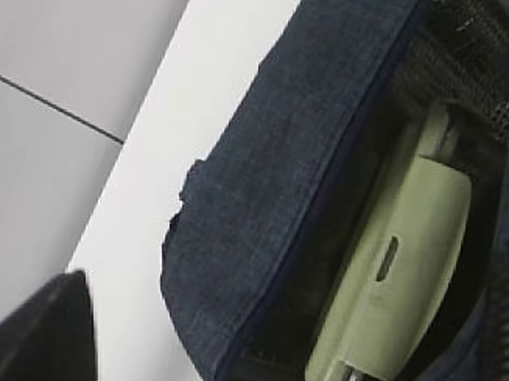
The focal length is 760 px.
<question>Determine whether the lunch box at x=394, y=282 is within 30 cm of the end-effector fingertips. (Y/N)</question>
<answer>Y</answer>
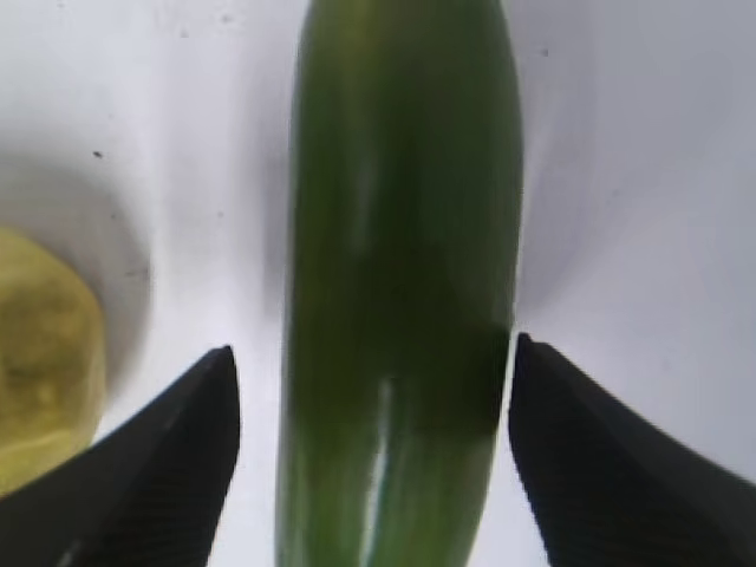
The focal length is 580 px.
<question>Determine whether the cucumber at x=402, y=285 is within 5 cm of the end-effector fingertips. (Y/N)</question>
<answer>Y</answer>
